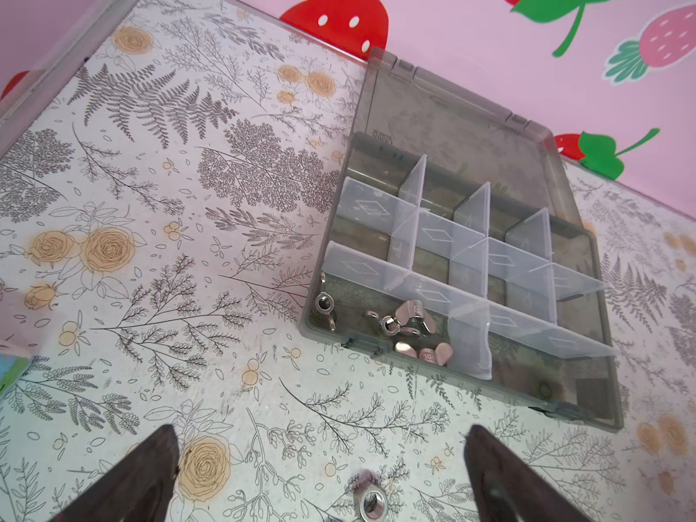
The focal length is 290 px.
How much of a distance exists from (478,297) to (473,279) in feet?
0.101

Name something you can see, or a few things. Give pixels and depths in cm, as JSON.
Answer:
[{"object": "silver nut", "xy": [371, 501], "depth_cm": 22.6}, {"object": "containers", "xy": [427, 294], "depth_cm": 27.5}]

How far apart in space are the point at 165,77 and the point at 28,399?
0.310 m

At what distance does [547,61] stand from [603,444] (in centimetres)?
43.5

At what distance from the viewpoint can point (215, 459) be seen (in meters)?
0.206

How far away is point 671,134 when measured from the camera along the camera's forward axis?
0.472 m

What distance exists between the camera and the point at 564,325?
0.352m

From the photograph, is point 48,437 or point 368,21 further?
point 368,21

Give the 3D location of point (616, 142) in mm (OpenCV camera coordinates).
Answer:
(406, -168, 493)

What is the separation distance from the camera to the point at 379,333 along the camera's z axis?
0.923ft

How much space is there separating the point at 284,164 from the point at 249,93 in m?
0.098

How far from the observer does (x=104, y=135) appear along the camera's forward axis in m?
0.269

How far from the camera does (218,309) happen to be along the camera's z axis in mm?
245

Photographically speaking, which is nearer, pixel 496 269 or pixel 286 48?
pixel 496 269

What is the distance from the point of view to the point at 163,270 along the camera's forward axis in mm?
242

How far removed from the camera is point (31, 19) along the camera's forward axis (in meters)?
0.295

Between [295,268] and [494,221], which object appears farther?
[494,221]

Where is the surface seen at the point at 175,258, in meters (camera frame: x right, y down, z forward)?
(-0.155, -0.002, 0.249)
